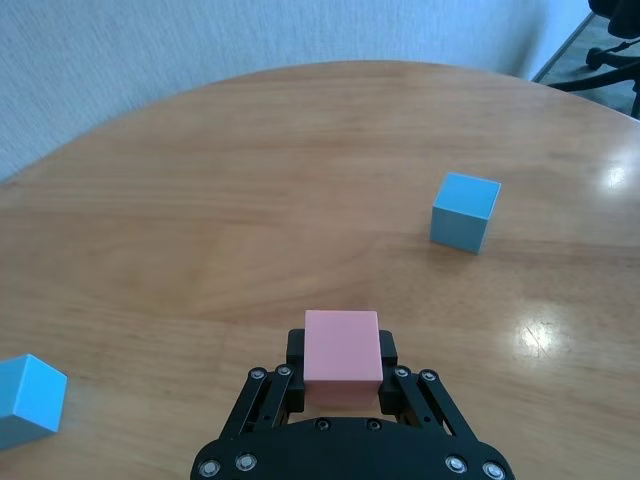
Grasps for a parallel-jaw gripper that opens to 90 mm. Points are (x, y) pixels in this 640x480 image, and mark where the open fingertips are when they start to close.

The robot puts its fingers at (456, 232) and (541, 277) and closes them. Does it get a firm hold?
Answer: No

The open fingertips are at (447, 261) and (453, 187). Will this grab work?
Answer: Yes

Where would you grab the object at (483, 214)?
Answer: [[418, 211], [508, 234]]

